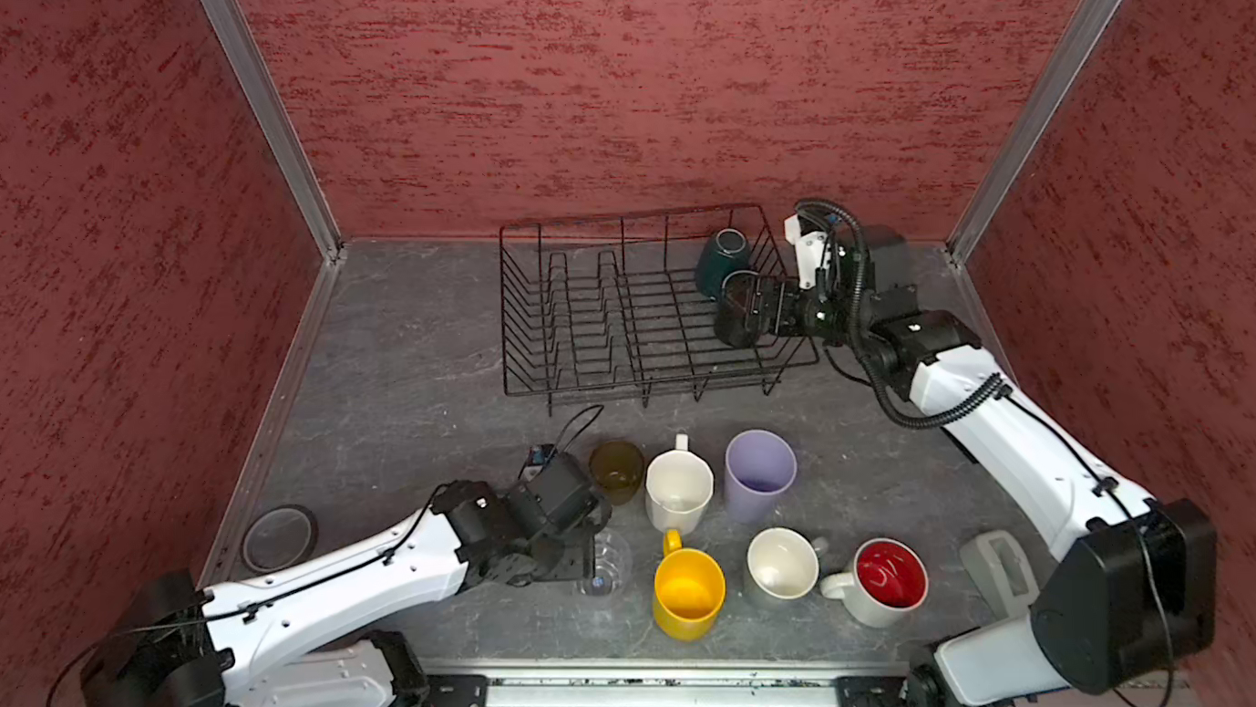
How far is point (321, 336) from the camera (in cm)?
111.6
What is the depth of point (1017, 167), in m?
1.113
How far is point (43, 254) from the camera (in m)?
0.643
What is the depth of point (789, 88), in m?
1.022
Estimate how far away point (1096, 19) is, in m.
0.923
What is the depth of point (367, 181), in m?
1.168
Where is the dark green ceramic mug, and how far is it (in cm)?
(728, 252), 105.0 cm
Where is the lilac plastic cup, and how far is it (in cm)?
(763, 463), 85.4 cm
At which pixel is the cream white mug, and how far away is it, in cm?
(779, 561), 82.7 cm
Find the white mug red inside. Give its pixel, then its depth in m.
(887, 580), 0.836 m
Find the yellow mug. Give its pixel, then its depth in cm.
(689, 586), 83.3 cm
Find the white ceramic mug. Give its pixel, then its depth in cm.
(678, 482), 87.7 cm
